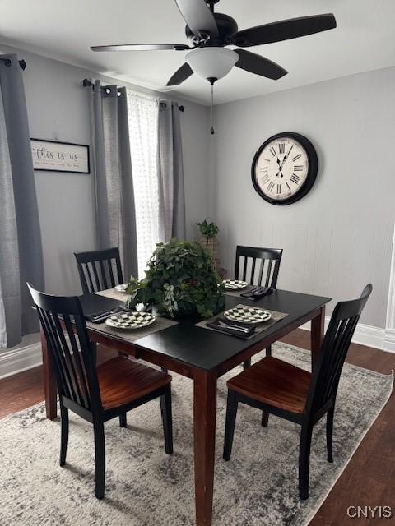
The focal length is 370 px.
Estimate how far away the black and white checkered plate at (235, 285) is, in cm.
266.2
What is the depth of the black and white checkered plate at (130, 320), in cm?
185.0
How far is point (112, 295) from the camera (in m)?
2.436
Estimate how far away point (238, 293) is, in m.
2.553
